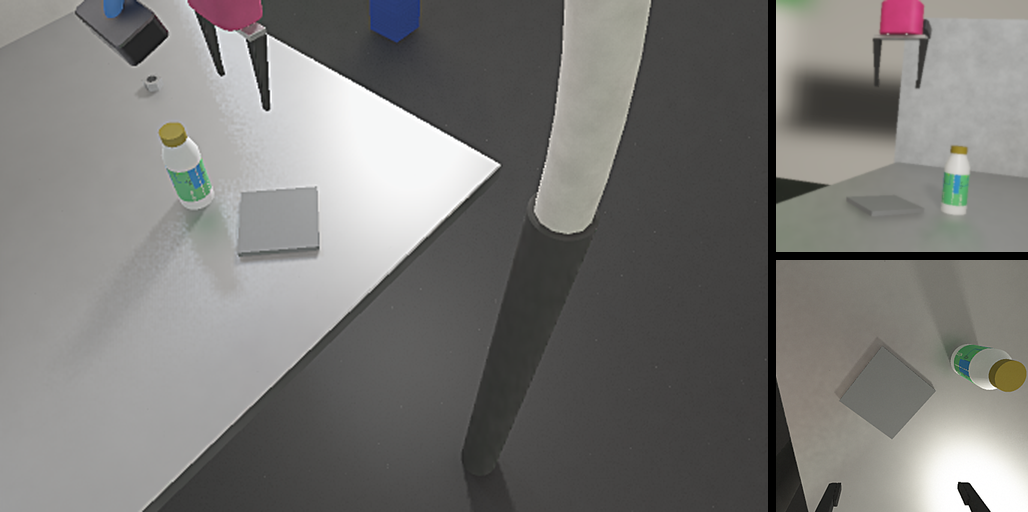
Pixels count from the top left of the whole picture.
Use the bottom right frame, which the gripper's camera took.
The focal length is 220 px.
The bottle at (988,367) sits 156 millimeters from the gripper's fingertips.
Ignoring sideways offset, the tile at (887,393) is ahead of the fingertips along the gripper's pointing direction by 202 millimeters.
